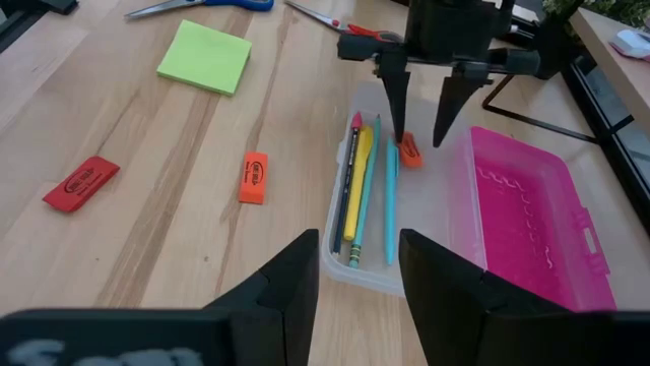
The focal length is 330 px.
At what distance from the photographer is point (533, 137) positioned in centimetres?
45.7

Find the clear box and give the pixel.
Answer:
(427, 229)

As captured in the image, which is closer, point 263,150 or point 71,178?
point 71,178

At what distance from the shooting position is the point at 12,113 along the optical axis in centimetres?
26.1

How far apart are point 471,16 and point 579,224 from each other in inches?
9.89

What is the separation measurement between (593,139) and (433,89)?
27.2 cm

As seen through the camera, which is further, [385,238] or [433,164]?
[433,164]

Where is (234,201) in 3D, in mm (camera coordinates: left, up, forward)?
(77, -15, 275)

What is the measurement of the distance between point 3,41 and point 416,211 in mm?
413

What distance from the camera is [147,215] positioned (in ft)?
0.816

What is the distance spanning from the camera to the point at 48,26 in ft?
1.045

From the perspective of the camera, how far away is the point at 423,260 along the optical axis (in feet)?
0.274

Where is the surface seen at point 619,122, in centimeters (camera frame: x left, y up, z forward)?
(-42.8, 8.9, 47.4)

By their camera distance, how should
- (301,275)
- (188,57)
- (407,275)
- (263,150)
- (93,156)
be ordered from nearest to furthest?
(301,275), (407,275), (93,156), (263,150), (188,57)

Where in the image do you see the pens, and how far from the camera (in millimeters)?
(367, 188), 311 millimeters

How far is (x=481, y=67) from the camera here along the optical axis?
28.0cm

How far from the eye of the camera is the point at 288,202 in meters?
0.289

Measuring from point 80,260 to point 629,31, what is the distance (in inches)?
19.74

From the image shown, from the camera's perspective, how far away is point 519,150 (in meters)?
0.390
